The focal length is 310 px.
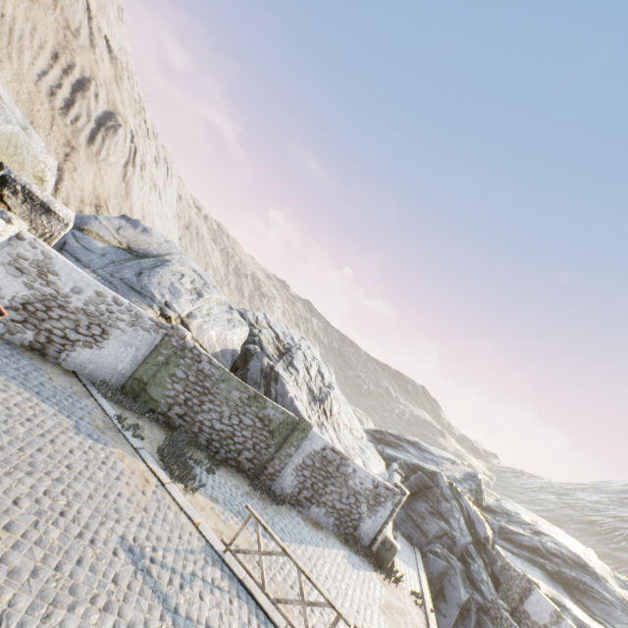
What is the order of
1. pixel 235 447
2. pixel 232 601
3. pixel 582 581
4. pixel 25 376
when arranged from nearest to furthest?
pixel 232 601
pixel 25 376
pixel 235 447
pixel 582 581

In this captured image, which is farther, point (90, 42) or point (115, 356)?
point (90, 42)

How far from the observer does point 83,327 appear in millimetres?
10695

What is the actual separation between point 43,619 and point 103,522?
6.81 ft

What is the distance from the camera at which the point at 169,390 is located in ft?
38.9

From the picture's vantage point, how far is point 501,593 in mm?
19047

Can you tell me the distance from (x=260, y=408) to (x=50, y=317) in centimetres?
785

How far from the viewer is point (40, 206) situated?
35.0ft

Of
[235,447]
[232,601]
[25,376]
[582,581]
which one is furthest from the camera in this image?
[582,581]

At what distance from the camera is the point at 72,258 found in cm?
1191

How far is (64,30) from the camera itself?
105 ft

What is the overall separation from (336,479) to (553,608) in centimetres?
1413

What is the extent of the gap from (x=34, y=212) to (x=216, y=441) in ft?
33.7

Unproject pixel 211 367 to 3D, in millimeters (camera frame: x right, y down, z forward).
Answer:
(-3998, 2085, 12242)

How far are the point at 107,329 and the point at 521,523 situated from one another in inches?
1426

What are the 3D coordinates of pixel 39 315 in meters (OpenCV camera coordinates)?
(-8.83, 0.05, 10.11)

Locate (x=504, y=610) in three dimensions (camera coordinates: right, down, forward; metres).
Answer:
(10.48, 16.31, 17.25)

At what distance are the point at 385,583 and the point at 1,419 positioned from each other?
14307mm

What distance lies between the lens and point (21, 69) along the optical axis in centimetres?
2550

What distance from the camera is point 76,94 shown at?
3005cm

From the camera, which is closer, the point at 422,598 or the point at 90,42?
the point at 422,598

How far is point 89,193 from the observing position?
28109mm

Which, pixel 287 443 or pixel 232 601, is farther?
pixel 287 443
